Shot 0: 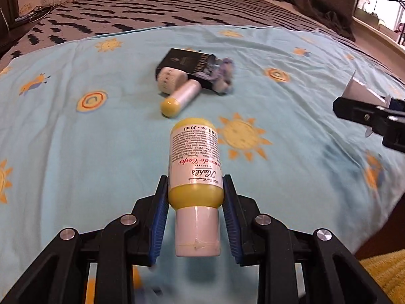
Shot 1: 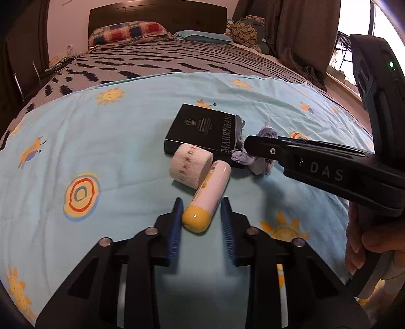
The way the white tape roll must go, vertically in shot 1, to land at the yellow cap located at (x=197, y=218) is down.
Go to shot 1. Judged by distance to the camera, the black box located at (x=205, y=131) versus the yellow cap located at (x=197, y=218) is farther.
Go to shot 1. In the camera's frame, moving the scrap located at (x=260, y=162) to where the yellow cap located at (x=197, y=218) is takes 59 mm left, 39 mm down and 38 mm back.
